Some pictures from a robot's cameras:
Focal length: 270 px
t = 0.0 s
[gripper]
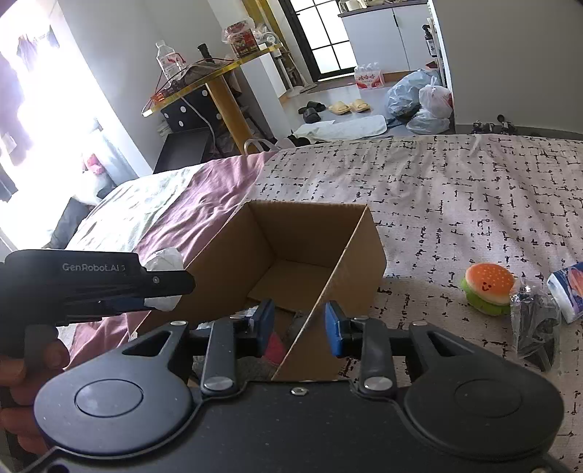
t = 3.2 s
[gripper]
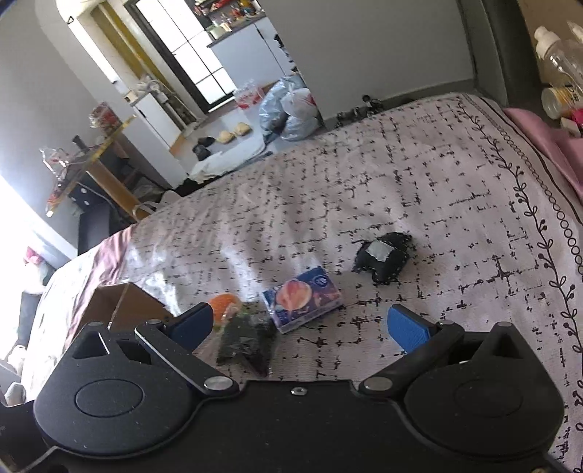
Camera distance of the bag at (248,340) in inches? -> 9.7
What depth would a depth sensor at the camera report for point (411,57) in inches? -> 40.5
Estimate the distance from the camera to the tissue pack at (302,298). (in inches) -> 10.3
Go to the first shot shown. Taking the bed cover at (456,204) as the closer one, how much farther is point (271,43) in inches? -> 78.7
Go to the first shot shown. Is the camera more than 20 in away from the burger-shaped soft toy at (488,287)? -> no
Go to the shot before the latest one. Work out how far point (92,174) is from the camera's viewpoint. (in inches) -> 70.7
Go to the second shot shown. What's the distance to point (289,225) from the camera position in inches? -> 14.7
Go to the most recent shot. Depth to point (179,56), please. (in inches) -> 91.5
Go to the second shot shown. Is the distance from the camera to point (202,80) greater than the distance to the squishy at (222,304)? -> yes
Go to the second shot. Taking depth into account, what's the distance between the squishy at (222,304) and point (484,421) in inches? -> 11.8
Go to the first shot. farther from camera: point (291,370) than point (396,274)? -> no
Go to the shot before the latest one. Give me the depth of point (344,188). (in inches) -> 16.2
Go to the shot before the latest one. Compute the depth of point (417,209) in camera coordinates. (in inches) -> 13.0
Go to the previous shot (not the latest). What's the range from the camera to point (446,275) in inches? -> 9.9
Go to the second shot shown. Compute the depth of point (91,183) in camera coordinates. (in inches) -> 43.3
